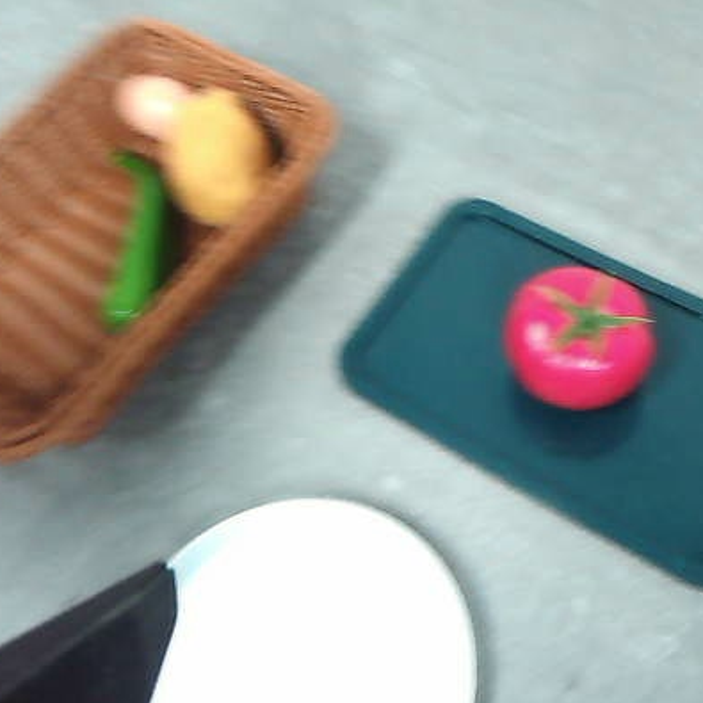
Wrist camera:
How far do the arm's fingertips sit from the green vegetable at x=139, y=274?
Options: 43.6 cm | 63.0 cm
43.6 cm
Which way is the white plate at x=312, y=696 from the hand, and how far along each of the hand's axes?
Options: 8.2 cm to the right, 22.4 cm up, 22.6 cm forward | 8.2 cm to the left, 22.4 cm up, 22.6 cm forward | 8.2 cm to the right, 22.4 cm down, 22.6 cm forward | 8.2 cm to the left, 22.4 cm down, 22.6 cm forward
8.2 cm to the left, 22.4 cm down, 22.6 cm forward
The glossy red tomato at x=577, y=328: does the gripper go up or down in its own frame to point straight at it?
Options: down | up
down
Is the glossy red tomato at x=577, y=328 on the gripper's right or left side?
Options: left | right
right
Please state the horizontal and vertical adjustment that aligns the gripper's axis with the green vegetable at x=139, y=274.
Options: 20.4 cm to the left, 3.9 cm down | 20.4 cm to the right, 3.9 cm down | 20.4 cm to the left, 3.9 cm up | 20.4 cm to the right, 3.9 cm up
20.4 cm to the left, 3.9 cm down
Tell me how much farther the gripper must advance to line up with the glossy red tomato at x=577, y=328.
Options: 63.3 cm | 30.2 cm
30.2 cm
